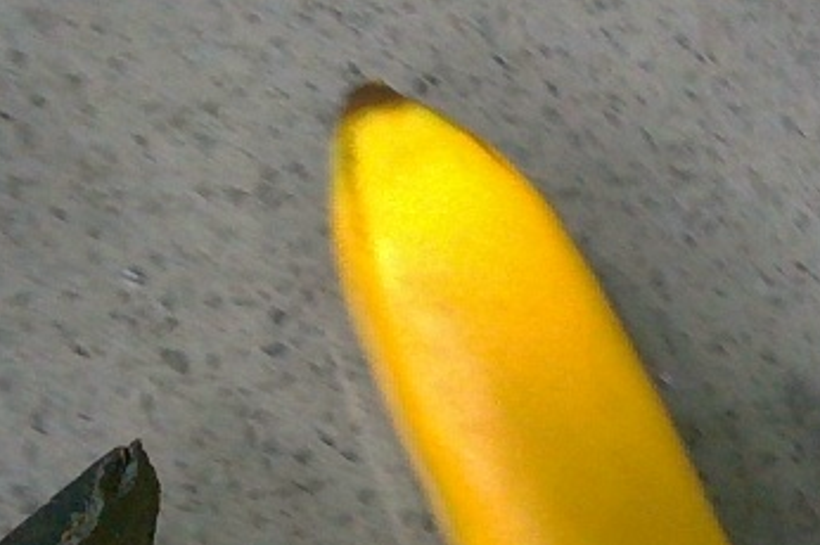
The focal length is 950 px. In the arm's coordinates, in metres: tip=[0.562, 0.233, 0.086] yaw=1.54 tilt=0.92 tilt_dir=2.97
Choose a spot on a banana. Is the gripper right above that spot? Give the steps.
Banana: at (503, 385)
Spot straight below the gripper: (479, 478)
Offset right in the image ≈ 0.003 m
Offset up in the image ≈ 0.011 m
Image right, in the arm's axes = (cos(yaw), sin(yaw)) = (cos(1.54), sin(1.54)) = (0.031, 1.000)
Image up, in the arm's axes = (-sin(yaw), cos(yaw)) = (-1.000, 0.031)
Move = offset right · image right + offset up · image up = 0.003 · (0.031, 1.000) + 0.011 · (-1.000, 0.031) = (-0.011, 0.003) m
Target = tip + move = (0.562, 0.233) + (-0.011, 0.003) = (0.551, 0.236) m
Length of the move = √((-0.011)² + 0.003²) = 0.011 m
Lined up (within 0.02 m)? 0.011 < 0.02, so yes
